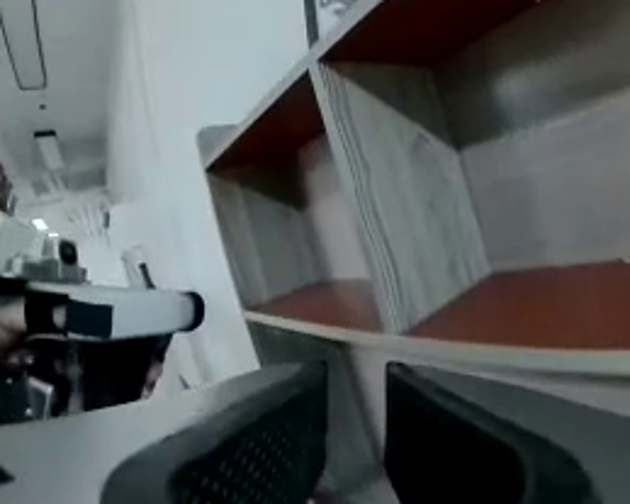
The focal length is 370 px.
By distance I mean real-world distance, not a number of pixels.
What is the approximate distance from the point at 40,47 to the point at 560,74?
259.1 cm

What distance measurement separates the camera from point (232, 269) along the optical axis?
518mm

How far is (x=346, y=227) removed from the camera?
487 millimetres

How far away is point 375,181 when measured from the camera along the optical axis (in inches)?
10.15

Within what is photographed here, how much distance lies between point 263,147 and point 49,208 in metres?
5.237

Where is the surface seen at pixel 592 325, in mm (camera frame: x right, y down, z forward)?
(140, 43, 160)

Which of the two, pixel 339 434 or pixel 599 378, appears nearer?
pixel 599 378

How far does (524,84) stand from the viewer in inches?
9.44

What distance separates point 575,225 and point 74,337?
0.350m

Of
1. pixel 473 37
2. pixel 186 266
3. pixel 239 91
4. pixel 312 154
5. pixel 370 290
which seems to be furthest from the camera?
pixel 186 266

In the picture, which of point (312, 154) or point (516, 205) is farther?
point (312, 154)

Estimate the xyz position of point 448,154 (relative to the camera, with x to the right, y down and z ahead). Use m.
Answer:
(0.119, -0.085, 0.304)

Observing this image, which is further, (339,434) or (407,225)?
(339,434)

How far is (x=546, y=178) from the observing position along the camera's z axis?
0.251m

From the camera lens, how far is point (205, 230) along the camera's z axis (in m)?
1.046

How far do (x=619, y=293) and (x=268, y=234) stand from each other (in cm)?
45.0

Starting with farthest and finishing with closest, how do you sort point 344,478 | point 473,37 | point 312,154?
1. point 344,478
2. point 312,154
3. point 473,37

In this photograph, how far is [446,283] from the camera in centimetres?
28.5

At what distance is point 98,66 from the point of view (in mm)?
2591

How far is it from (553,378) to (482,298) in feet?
0.405

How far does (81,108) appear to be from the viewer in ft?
10.307

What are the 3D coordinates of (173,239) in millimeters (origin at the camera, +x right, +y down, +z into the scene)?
(-572, -40, 1471)

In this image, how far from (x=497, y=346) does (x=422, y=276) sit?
0.094 metres
